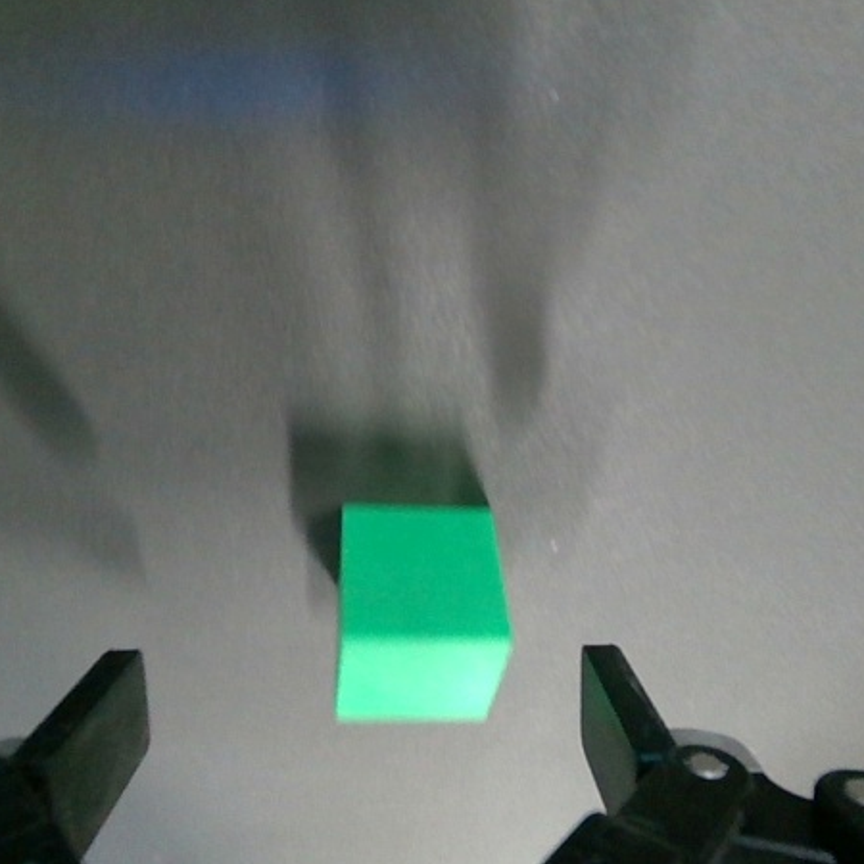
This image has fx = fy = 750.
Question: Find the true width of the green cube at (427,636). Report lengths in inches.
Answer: 1.4 inches

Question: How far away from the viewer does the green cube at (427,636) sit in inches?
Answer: 5.9 inches

